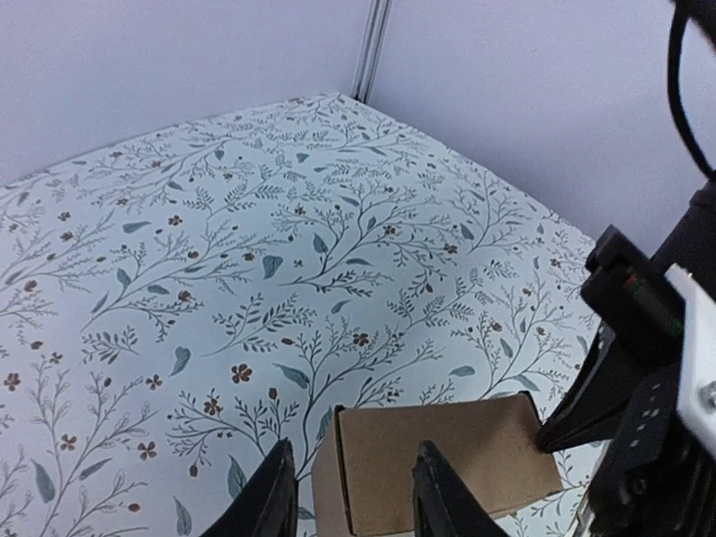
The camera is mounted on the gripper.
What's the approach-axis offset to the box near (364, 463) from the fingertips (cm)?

3.5

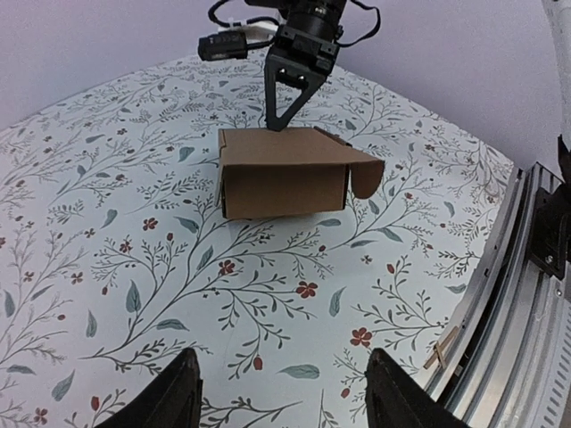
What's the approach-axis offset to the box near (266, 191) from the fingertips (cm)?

16.4

